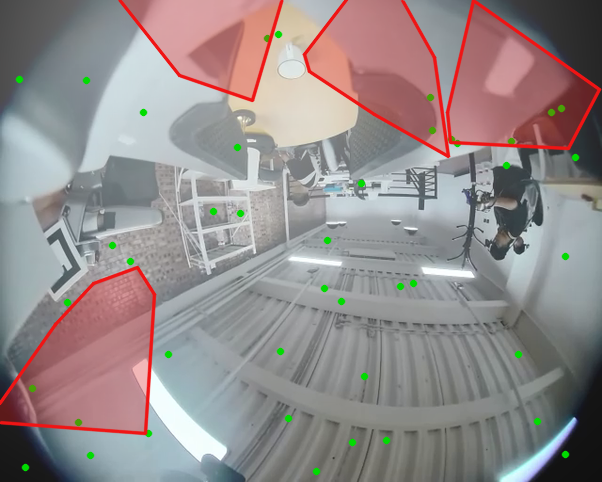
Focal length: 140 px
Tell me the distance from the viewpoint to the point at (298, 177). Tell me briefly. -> 142 centimetres, roughly.
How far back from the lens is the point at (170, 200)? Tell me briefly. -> I'd say 156 centimetres.
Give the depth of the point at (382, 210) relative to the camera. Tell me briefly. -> Close to 435 centimetres.
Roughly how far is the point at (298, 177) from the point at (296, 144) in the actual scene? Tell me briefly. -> Straight line: 49 centimetres.
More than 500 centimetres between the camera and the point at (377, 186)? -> Nope.
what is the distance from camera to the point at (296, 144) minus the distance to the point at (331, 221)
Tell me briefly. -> -399 centimetres, approximately.
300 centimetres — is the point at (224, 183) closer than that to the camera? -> Yep.
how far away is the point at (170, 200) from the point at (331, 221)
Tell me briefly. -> Estimated: 449 centimetres.
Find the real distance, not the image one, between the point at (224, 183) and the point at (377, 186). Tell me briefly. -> About 293 centimetres, straight-line.
